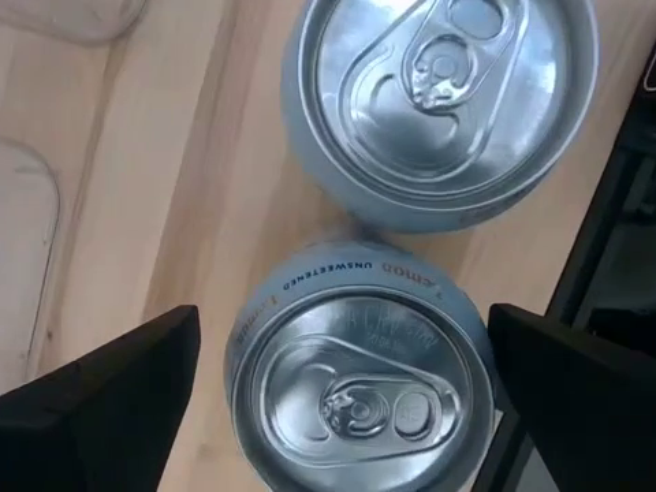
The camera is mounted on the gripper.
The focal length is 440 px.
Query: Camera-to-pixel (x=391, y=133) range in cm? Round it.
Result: Its depth is about 9 centimetres.
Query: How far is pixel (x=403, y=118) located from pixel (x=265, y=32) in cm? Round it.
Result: roughly 14 centimetres
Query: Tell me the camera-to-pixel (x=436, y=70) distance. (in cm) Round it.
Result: 8 centimetres, roughly.
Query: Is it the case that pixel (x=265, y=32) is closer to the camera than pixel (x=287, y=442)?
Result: no
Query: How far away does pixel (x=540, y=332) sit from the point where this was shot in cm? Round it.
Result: Roughly 9 centimetres from the viewpoint.
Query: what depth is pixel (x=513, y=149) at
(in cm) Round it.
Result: Somewhere near 8 centimetres.
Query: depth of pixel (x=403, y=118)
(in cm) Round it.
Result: It's about 9 centimetres away.
